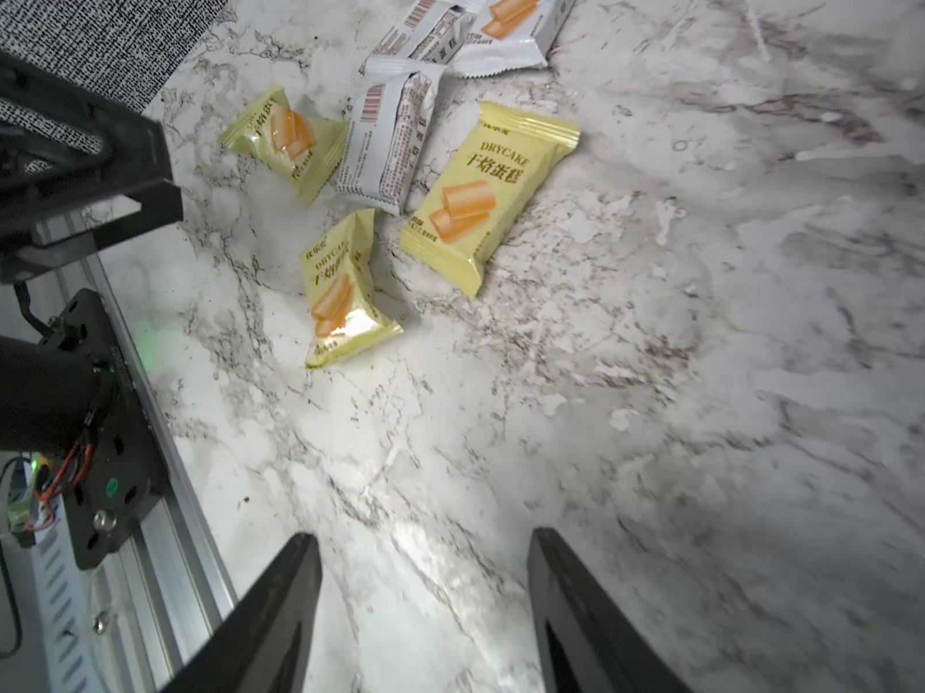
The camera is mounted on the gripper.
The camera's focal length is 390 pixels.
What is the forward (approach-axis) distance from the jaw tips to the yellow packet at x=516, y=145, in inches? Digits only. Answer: 5.7
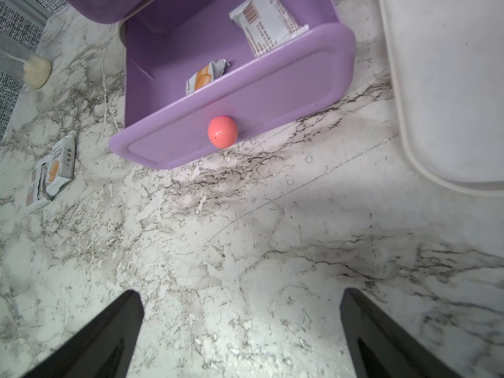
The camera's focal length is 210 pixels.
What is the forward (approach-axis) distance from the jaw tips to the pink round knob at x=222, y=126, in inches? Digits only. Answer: 3.9
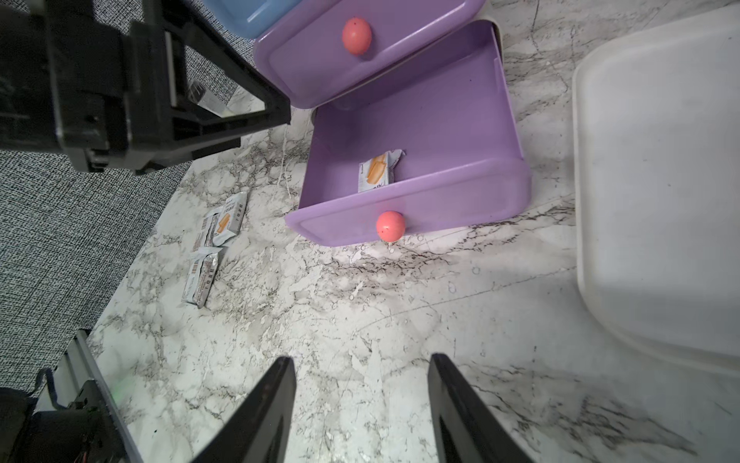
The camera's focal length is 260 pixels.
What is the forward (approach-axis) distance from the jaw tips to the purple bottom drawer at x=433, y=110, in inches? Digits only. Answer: 9.7
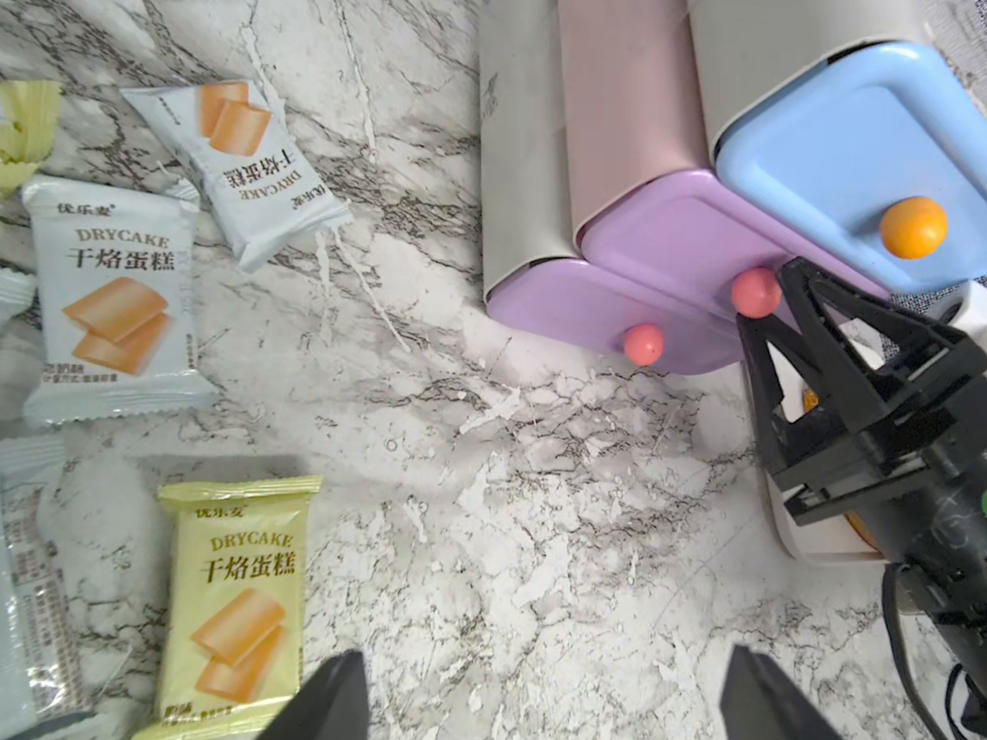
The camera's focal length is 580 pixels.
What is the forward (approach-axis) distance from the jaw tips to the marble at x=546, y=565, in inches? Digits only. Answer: 6.3
